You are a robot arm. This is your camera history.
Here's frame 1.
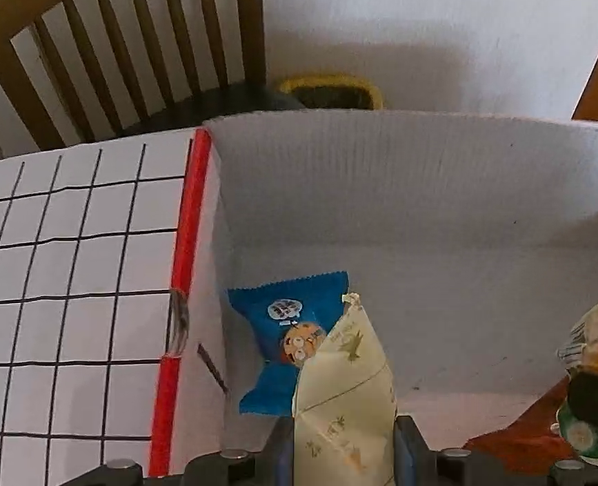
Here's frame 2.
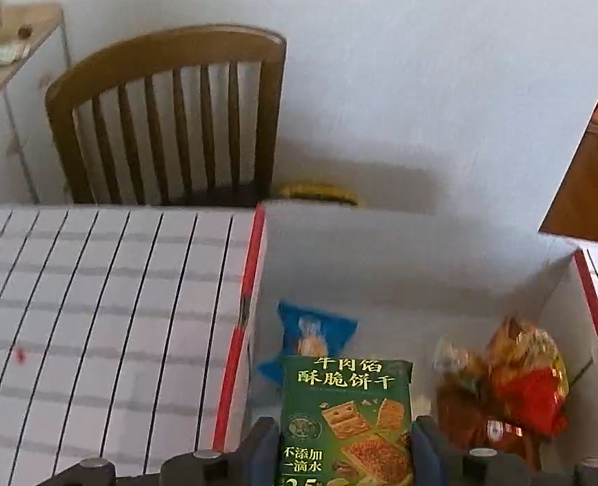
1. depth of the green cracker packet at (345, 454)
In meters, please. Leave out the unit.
0.134
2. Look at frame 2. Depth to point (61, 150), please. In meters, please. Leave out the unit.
0.824
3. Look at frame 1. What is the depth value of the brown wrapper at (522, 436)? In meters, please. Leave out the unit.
0.235
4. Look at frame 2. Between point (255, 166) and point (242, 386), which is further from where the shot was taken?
point (255, 166)
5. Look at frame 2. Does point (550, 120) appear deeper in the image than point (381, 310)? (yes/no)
yes
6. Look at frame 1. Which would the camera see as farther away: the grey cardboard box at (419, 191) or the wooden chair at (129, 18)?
wooden chair
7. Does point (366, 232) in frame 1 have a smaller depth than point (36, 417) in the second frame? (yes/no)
yes
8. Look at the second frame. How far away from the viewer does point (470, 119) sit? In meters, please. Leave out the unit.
1.214
